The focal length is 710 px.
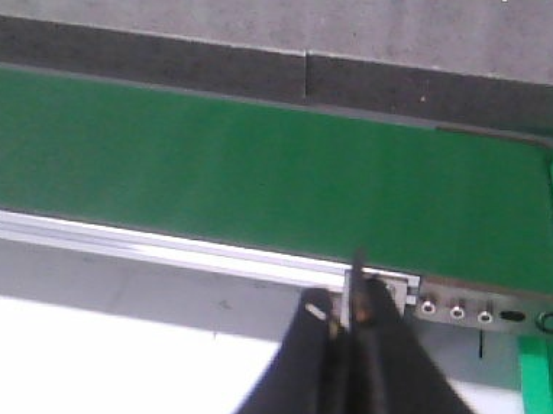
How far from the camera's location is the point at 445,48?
537 mm

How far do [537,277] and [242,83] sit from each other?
279mm

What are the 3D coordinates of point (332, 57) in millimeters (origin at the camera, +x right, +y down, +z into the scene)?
(41, -112, 525)

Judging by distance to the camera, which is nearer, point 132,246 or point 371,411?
point 371,411

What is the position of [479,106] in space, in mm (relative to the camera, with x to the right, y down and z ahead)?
(151, -74, 518)

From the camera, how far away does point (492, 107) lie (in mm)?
516

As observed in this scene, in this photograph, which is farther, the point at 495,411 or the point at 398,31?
the point at 398,31

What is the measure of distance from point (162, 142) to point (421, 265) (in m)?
0.189

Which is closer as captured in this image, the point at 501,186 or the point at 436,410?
the point at 436,410

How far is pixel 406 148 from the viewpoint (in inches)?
18.34

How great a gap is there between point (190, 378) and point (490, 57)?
31.7 centimetres

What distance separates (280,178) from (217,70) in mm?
152

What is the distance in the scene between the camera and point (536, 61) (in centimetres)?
52.2

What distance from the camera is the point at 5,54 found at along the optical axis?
0.589m

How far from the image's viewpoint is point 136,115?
0.493 meters

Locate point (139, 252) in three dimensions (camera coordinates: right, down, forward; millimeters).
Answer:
(-75, 25, 406)

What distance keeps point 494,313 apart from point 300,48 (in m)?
0.258

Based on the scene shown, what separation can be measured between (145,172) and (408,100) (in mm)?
208

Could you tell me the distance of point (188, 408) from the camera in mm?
395

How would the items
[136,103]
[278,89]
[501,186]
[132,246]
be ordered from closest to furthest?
[132,246], [501,186], [136,103], [278,89]

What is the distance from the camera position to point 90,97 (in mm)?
509

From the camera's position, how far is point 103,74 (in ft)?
1.899

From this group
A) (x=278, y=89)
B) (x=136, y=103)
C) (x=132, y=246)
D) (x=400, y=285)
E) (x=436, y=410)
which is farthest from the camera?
(x=278, y=89)
